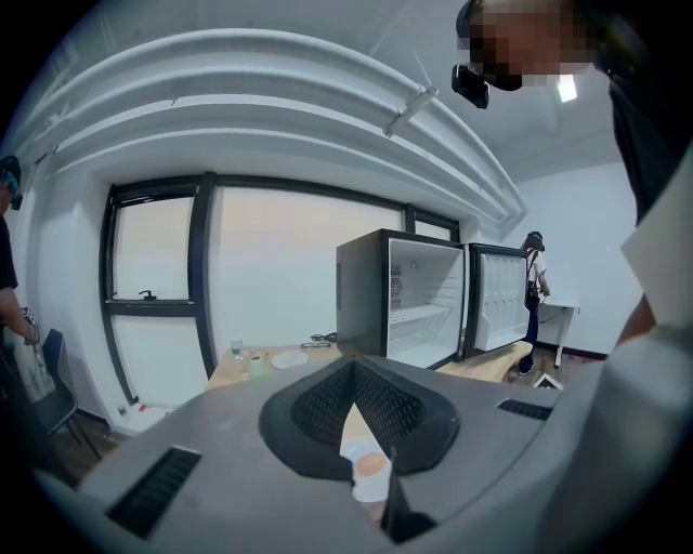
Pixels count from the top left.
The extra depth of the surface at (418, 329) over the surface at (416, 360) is 22 centimeters.
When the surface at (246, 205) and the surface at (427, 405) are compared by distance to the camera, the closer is the surface at (427, 405).
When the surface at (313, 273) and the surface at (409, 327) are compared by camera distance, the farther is the surface at (313, 273).
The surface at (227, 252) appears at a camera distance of 93 centimeters.
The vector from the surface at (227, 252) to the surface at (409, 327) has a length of 118 centimeters.
